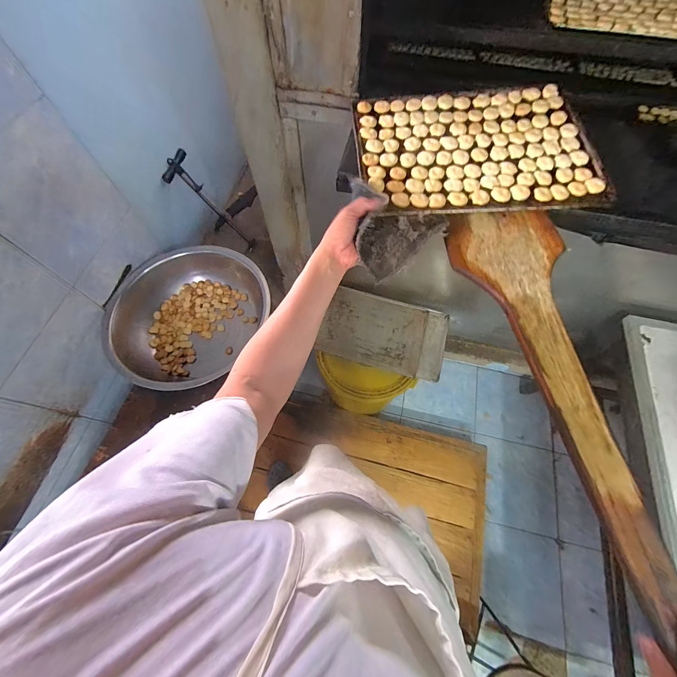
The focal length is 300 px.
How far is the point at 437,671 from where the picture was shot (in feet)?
0.781

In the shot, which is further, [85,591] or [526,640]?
[526,640]

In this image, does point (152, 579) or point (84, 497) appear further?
point (84, 497)

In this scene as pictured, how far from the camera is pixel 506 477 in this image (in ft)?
5.158

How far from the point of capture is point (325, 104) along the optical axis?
74.2cm

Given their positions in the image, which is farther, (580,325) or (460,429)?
(460,429)

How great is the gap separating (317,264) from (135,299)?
3.871 feet

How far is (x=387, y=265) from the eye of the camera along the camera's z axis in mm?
512

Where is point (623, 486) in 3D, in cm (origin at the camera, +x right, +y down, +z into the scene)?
(37.1, 19.3, 38.9)

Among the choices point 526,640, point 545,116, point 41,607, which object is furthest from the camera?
point 526,640

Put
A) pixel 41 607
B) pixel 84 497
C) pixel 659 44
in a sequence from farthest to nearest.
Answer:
1. pixel 659 44
2. pixel 84 497
3. pixel 41 607

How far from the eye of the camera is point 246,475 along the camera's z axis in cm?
31.2

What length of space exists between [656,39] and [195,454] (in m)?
1.227

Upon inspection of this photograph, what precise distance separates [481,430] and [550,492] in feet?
1.371

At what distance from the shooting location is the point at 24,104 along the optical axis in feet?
2.719

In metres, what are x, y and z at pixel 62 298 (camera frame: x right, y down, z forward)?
(-0.982, -0.141, 1.065)

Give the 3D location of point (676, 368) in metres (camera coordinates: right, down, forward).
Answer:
(1.128, 0.098, 0.999)

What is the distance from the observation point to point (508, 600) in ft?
4.527

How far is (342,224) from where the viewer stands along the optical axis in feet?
1.629

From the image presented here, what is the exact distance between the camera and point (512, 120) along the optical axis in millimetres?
620

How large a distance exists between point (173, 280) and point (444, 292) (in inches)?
50.38

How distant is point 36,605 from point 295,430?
4.780 ft

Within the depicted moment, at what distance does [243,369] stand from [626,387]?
1.292 meters
